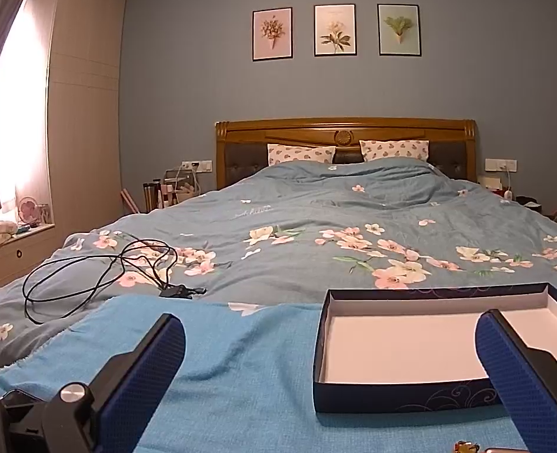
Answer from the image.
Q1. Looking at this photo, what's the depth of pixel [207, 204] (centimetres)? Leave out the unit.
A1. 157.5

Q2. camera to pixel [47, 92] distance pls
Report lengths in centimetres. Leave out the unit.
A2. 195.6

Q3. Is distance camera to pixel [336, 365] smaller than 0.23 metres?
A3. nope

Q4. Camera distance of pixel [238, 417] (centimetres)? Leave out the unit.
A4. 26.3

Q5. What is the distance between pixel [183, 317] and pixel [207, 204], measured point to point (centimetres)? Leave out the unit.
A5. 117.5

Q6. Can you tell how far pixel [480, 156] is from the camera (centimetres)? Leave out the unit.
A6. 220.8

